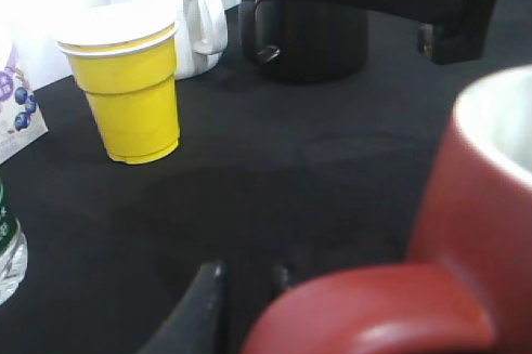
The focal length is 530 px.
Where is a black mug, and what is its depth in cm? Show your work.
Location: (299, 41)
Endpoints: (242, 41), (367, 41)
Span in the image = 367 − 242 = 125 px
Real span ≈ 9.8 cm
Depth = focal length × real span ÷ span in the image = 530 × 9.8 ÷ 125 = 41.6 cm
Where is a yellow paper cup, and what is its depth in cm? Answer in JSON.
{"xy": [124, 75], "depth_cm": 29.8}
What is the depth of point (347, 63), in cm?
40.2
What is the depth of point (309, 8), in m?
0.376
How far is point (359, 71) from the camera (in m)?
0.411
